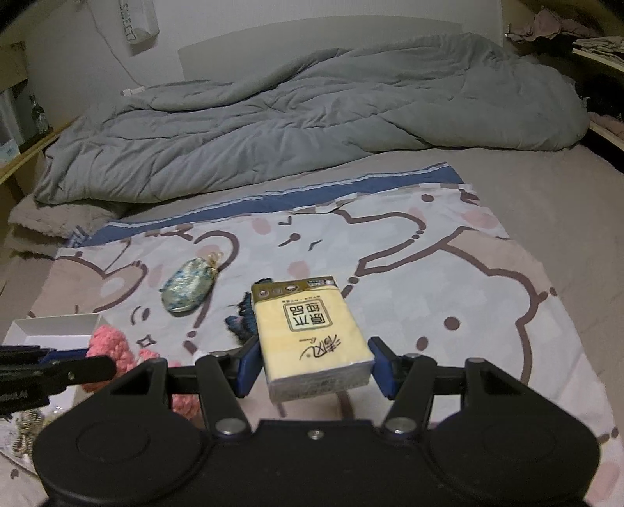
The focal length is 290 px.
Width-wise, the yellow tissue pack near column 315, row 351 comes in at 4.3 cm.
